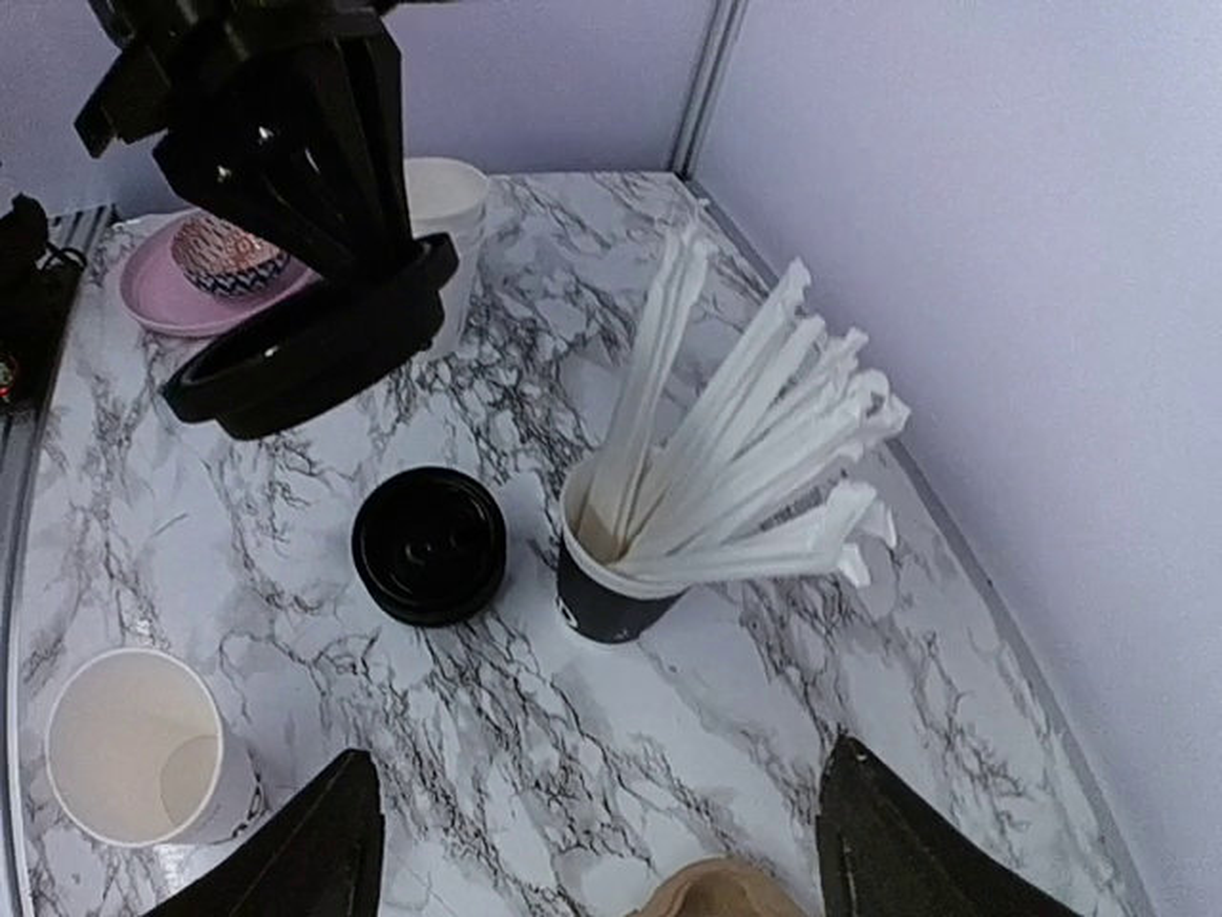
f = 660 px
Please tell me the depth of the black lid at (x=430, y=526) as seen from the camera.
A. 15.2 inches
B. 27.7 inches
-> A
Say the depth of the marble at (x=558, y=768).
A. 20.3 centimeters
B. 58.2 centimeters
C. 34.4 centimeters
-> C
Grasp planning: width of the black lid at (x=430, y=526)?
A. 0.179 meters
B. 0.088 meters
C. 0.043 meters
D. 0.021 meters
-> B
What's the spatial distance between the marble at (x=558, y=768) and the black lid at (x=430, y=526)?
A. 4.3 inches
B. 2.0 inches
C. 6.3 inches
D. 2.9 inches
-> C
